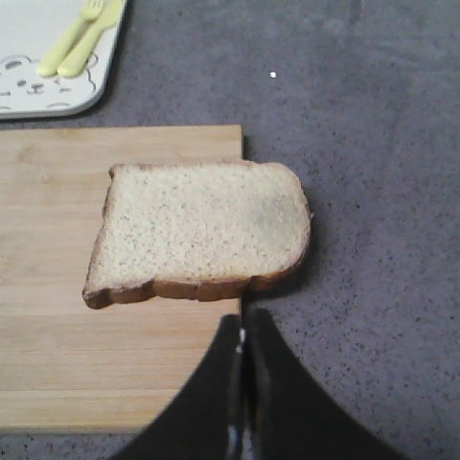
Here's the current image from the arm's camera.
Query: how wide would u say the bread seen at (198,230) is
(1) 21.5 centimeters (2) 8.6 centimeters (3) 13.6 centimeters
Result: 3
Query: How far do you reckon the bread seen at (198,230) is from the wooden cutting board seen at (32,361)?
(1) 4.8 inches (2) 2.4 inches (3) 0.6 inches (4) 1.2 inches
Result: 1
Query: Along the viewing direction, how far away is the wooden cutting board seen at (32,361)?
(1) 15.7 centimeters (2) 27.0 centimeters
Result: 2
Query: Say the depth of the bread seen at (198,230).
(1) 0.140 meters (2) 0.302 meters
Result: 2
